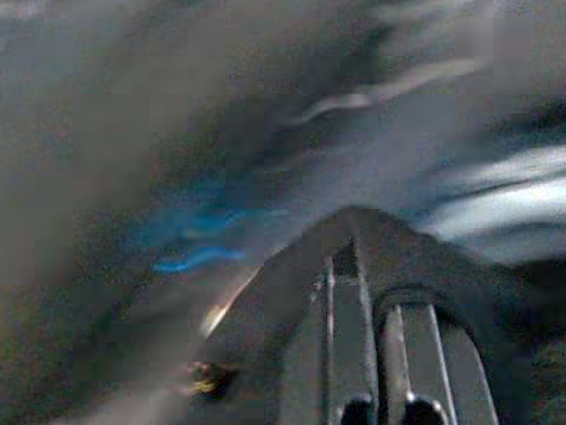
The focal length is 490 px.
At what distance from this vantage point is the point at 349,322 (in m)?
0.07

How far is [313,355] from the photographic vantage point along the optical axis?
0.236 ft

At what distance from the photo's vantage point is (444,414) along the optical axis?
63mm

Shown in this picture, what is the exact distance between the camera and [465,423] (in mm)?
62

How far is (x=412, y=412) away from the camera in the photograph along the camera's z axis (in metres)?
0.07

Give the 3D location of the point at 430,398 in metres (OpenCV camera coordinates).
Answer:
(0.019, 0.024, 0.064)

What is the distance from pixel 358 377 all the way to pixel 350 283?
2.0 cm

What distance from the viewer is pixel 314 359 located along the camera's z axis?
71 millimetres

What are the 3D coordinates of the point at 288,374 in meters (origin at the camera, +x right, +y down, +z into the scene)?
(0.001, 0.024, 0.072)

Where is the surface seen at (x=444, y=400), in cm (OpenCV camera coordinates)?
(2.2, 2.5, 6.5)

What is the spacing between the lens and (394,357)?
7.0 centimetres

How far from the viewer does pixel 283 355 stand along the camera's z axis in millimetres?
80

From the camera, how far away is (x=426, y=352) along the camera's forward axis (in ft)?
0.23
